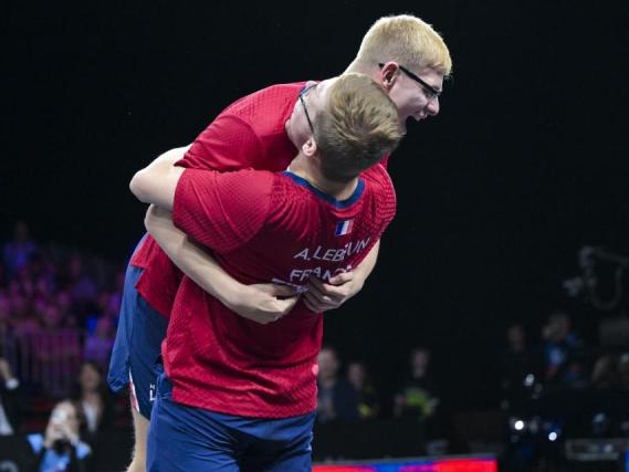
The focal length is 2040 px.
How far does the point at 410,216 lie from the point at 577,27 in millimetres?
2693

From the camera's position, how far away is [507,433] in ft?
47.8

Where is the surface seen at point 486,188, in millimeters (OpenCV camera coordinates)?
(1691, -466, 19981)

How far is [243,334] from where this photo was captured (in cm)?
472

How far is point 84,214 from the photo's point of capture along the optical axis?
21.7 meters

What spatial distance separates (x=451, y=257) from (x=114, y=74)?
4307mm

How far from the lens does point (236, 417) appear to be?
4732mm

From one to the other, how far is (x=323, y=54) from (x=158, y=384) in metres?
9.14

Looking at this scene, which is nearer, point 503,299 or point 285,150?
point 285,150

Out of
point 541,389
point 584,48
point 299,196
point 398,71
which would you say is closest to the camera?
point 299,196

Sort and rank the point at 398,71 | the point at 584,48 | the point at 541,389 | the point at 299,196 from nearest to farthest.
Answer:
1. the point at 299,196
2. the point at 398,71
3. the point at 541,389
4. the point at 584,48

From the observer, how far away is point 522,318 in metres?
20.6

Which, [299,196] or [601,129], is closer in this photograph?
[299,196]

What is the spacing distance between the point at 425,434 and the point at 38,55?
585 cm

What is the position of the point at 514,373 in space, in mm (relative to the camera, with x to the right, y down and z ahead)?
(1624, 1112, 16540)

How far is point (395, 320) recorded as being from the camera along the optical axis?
20.7 meters

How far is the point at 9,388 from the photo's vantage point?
50.1 ft

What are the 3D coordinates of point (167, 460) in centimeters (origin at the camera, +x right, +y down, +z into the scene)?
(-34, 52, 470)

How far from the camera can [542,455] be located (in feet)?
45.8

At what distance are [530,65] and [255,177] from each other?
46.9 ft

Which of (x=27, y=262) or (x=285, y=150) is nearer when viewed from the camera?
(x=285, y=150)

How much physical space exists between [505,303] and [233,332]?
16.1m

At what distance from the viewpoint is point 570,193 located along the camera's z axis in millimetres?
19976
